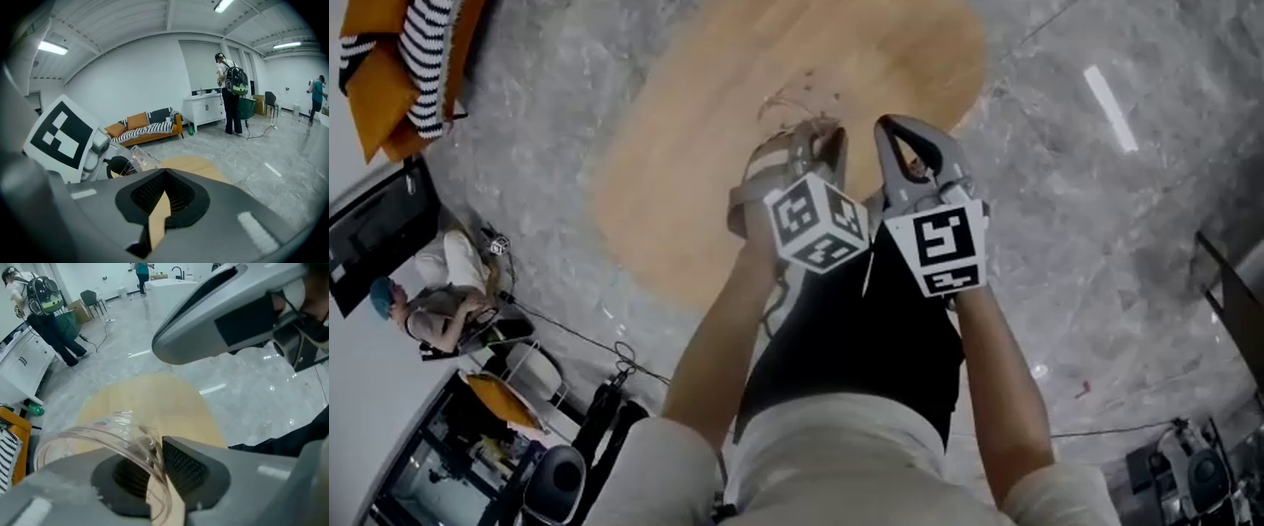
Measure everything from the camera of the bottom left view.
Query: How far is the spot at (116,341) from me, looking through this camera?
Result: 138.0 centimetres.
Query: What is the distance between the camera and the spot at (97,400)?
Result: 38.7 centimetres.
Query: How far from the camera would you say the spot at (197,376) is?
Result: 95.0 centimetres.
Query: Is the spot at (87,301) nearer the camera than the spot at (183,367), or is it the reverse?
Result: The spot at (183,367).
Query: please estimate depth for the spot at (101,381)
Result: 100.6 centimetres.
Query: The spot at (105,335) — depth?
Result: 153.2 centimetres.
